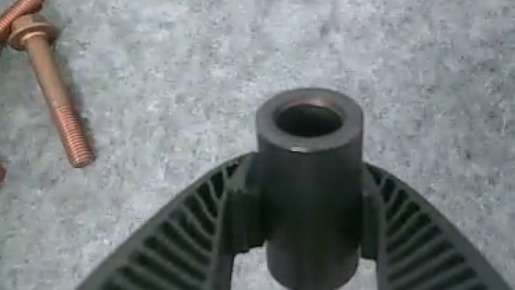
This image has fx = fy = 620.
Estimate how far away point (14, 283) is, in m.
0.254
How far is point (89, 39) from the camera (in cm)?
29.2
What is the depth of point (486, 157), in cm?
24.5
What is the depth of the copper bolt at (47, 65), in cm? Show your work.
Physical size ≈ 6.9 cm
Edges: (23, 17), (92, 151)
Apparent size = √((92 - 23)² + (151 - 17)²) = 151 px
Distance = focal length × physical size / apparent size = 620 × 6.9 / 151 = 28.3 cm
